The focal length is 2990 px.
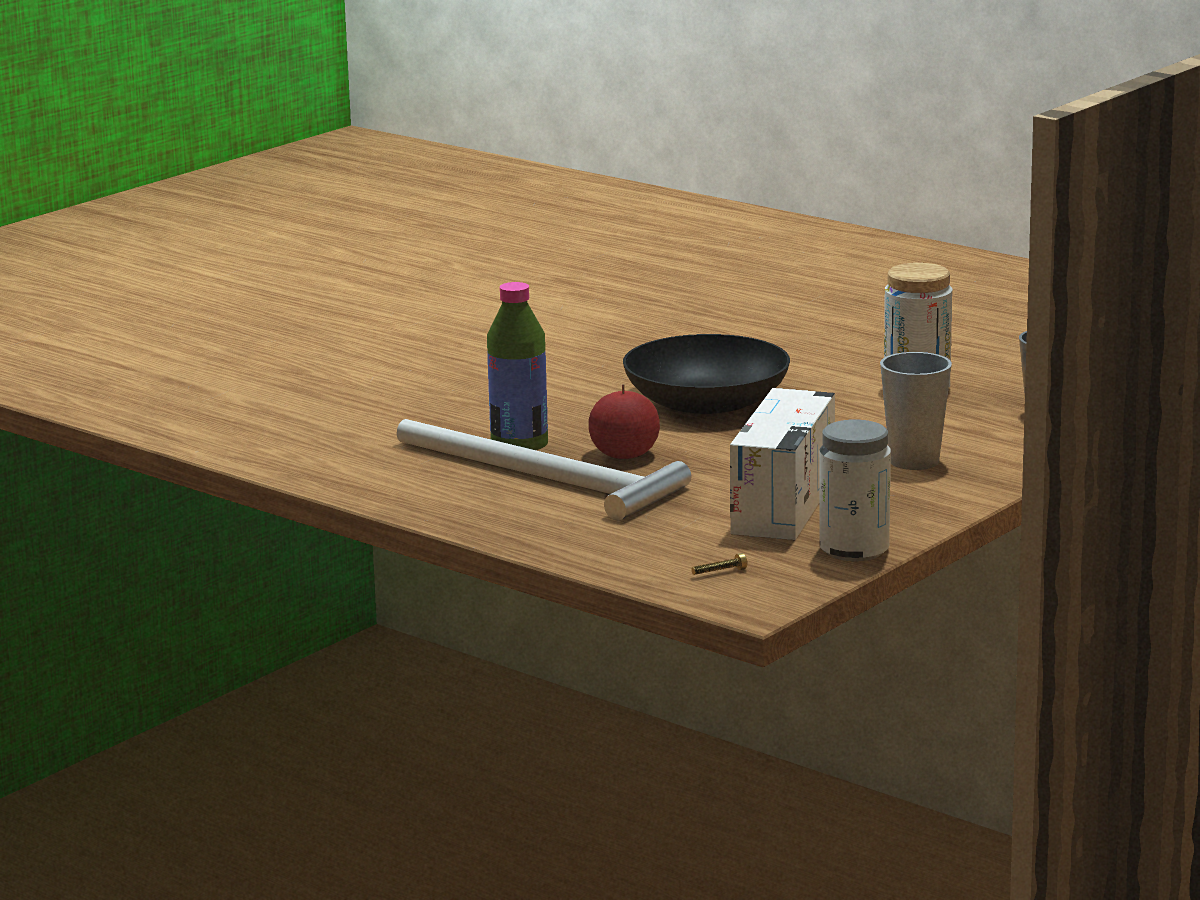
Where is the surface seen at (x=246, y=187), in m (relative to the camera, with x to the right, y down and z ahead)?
(-0.482, -0.358, 4.081)

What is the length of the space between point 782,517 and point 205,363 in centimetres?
83.6

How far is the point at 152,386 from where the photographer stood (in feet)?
10.845

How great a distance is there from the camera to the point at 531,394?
3065 millimetres

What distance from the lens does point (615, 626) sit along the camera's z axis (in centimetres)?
433.4

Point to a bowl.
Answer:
(706, 371)

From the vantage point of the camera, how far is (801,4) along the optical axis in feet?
12.482

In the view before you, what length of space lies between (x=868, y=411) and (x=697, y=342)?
0.725 feet

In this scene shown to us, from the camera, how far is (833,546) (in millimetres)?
2788

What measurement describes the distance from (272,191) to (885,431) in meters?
1.510

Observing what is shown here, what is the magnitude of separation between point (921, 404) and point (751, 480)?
0.791 ft

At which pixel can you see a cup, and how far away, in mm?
(915, 407), 2981 mm

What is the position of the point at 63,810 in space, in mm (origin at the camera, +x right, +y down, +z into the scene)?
(-734, 493, 4096)

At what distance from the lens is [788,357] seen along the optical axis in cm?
320.4

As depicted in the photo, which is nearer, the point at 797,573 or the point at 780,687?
the point at 797,573

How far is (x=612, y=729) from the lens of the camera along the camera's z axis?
4298mm

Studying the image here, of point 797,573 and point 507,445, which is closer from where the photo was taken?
point 797,573

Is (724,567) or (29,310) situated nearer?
(724,567)

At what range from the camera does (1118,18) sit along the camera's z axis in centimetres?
351.3
